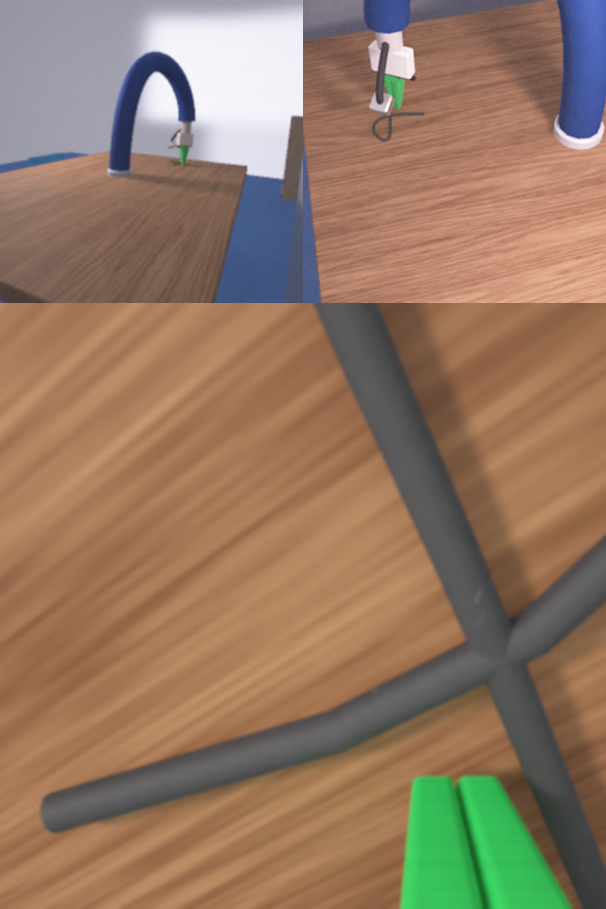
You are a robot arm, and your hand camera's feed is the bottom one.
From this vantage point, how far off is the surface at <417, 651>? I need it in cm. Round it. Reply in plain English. About 8cm.
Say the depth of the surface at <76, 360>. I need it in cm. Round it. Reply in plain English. Roughly 7cm from the viewpoint.
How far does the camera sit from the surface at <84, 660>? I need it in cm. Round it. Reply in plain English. Its depth is about 9cm.
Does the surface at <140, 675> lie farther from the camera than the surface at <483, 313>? yes
